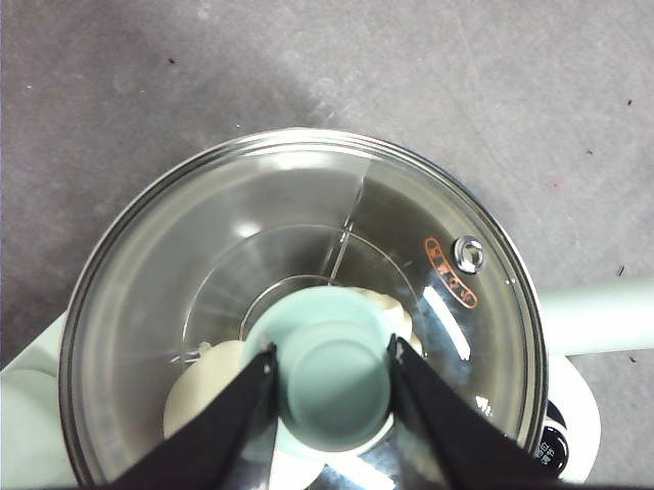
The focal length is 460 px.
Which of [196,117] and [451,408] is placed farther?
[196,117]

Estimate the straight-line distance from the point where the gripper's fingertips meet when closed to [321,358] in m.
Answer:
0.02

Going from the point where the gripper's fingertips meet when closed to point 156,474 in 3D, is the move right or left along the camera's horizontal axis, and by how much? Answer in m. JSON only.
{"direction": "left", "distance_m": 0.028}

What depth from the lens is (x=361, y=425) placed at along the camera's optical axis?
10.5cm

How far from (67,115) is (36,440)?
194 mm

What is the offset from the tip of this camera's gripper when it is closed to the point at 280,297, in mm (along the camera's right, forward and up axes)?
(-24, 72, 8)

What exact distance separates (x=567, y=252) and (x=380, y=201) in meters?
0.21

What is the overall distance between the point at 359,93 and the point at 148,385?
23.1 centimetres

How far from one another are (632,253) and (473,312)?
0.764 feet

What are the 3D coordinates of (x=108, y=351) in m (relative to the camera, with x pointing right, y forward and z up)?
(-0.074, 0.153, -0.035)

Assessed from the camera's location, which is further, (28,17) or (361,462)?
(28,17)

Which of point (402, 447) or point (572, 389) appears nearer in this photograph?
point (402, 447)

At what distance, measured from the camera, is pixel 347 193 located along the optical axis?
0.18m

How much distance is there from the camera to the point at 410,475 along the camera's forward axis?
103mm

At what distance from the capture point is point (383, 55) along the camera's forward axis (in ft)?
1.06

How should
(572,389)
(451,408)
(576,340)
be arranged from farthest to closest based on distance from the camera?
(572,389), (576,340), (451,408)

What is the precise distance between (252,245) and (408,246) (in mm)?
61

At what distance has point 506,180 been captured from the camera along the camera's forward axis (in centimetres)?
32.5

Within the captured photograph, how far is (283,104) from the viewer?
309 millimetres

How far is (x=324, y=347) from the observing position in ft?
0.35

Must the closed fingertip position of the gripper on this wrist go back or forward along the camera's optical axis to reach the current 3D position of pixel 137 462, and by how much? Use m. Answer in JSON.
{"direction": "back", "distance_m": 0.050}

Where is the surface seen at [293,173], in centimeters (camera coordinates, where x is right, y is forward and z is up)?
(-1.5, 16.6, 2.6)

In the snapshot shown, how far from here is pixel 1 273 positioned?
275mm

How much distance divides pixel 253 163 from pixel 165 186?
0.099 ft

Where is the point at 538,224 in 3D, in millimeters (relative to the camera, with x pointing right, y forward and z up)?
(142, 326, 15)

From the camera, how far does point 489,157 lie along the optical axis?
325mm

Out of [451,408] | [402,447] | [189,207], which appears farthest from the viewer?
[189,207]
